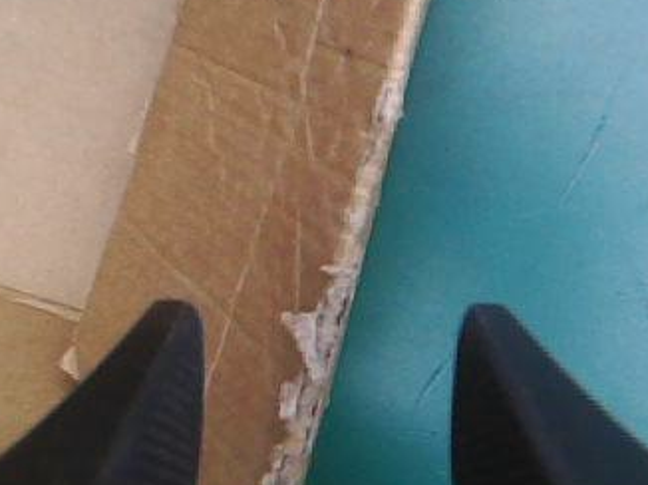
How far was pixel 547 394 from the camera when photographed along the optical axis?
9.9cm

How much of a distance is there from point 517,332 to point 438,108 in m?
0.18

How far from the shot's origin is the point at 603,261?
0.916ft

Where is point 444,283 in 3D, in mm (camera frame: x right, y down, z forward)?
(35, 12, 288)

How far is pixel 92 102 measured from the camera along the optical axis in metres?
0.29

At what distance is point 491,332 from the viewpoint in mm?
111

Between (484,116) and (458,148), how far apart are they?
0.039 feet

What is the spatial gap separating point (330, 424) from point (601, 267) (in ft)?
0.30

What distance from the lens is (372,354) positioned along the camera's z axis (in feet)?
0.96

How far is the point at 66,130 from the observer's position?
292 millimetres

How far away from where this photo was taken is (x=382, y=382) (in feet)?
0.97

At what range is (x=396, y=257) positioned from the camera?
289 millimetres

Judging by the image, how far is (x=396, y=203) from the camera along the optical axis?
28.7 cm

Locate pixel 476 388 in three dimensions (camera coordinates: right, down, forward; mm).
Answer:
(16, 16, 109)

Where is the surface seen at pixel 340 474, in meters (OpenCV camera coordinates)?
(0.005, 0.067, 0.300)

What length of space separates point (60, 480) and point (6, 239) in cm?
23.1

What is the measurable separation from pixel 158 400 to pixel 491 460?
0.112 feet
